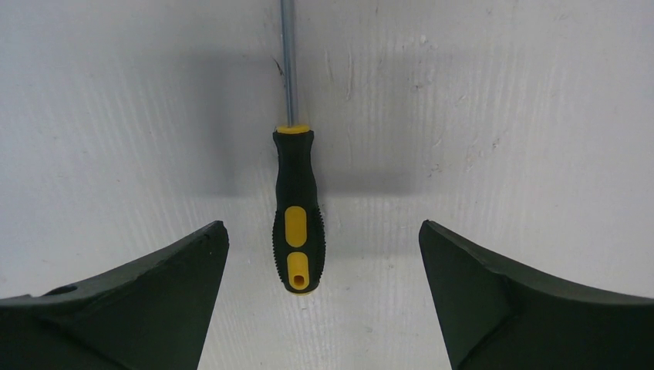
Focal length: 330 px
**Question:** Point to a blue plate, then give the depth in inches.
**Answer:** not in view

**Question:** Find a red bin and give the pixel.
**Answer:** no red bin visible

**Question:** How far back from the lens is the point at [55, 46] (inches)? Number only.
**Answer:** 5.4

**Question:** From where this photo was taken, how far away is the screwdriver (inches)? Number only.
**Answer:** 5.8

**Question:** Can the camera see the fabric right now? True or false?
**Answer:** false

